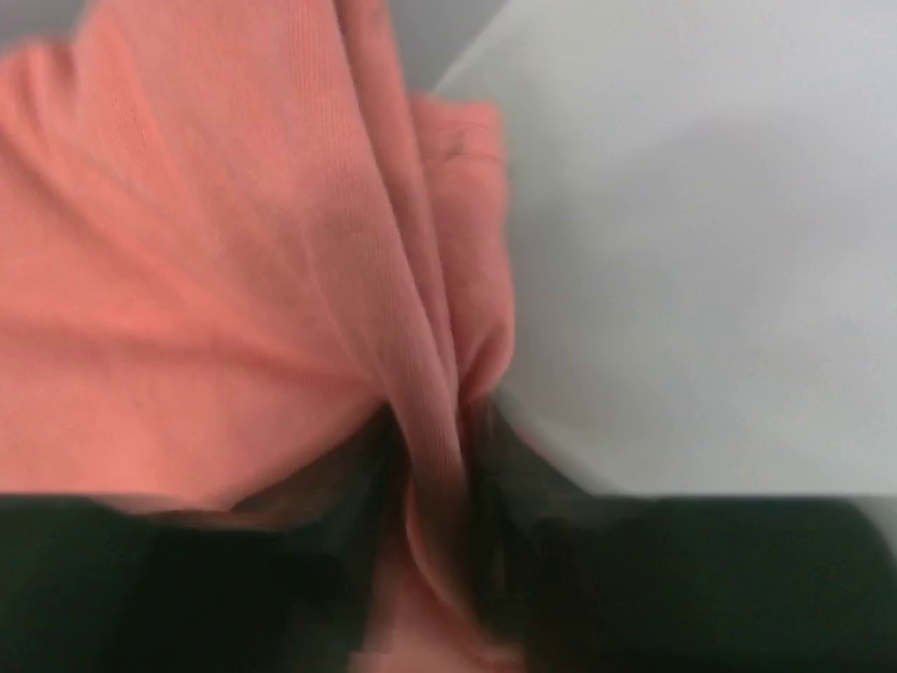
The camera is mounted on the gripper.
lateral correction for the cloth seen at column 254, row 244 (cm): 5 left
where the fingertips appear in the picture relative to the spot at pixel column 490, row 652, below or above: above
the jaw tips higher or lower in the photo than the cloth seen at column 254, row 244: lower
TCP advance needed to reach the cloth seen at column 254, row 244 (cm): 3
